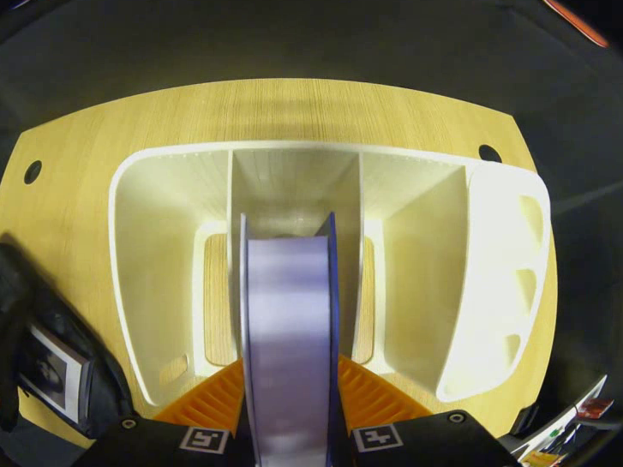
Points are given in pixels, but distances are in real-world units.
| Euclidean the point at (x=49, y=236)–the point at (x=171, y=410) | 18 in. |
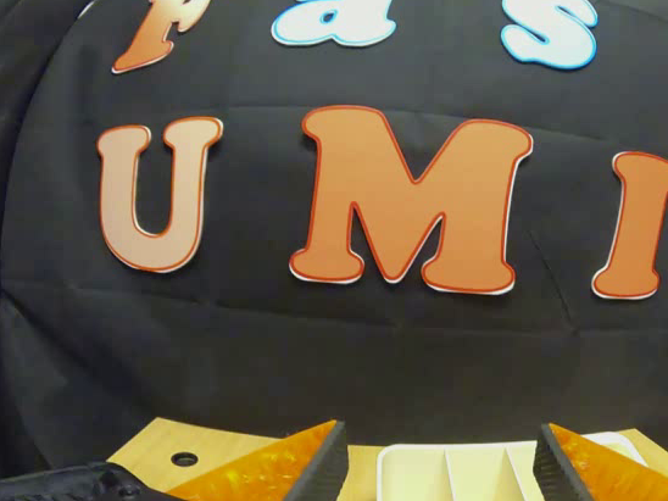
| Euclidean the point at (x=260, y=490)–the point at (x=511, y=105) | 27 in. |
